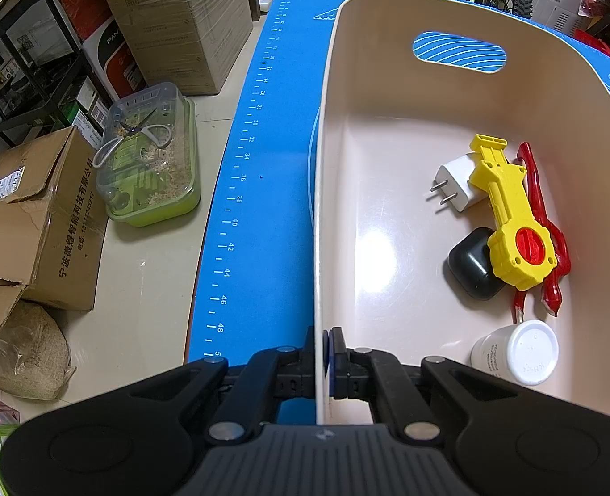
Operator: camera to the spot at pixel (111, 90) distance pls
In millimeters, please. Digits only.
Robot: 784
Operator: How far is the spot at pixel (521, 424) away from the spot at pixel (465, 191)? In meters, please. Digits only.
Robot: 0.200
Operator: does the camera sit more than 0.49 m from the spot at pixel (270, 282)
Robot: no
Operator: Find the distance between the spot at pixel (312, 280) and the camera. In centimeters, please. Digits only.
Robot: 23.1
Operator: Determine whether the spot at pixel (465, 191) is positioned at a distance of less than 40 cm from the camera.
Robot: yes
